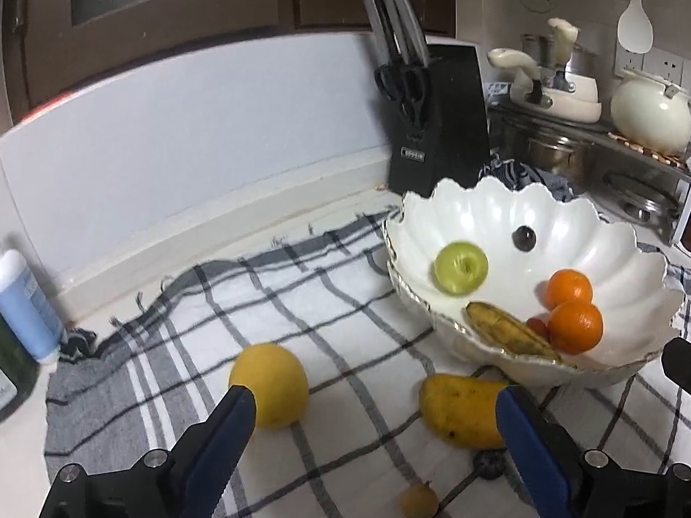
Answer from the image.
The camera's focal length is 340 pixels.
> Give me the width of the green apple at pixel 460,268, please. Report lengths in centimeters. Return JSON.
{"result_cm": 4.6}
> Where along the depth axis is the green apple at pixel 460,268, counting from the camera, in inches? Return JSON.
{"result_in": 11.3}
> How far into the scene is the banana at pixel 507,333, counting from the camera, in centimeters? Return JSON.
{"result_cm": 24.0}
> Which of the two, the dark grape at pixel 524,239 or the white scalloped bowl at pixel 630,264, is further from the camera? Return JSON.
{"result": "dark grape"}
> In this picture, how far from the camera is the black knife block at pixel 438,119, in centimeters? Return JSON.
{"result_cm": 39.9}
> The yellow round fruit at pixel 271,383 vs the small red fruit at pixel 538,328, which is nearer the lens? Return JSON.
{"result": "yellow round fruit"}
